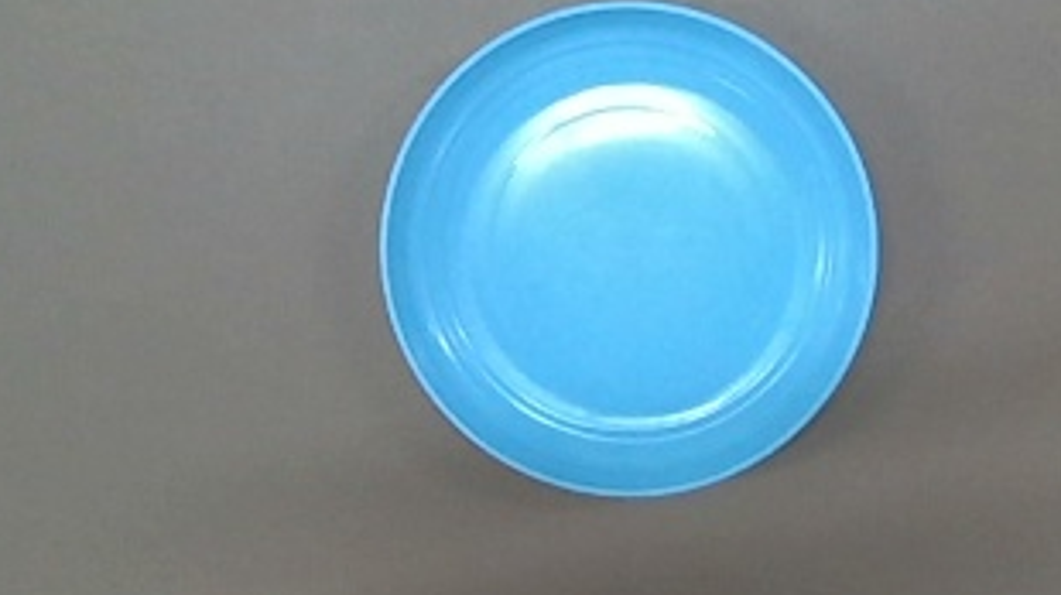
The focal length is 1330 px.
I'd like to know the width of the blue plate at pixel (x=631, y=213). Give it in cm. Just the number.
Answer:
19.7
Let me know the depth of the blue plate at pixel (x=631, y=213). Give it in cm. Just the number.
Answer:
54.4
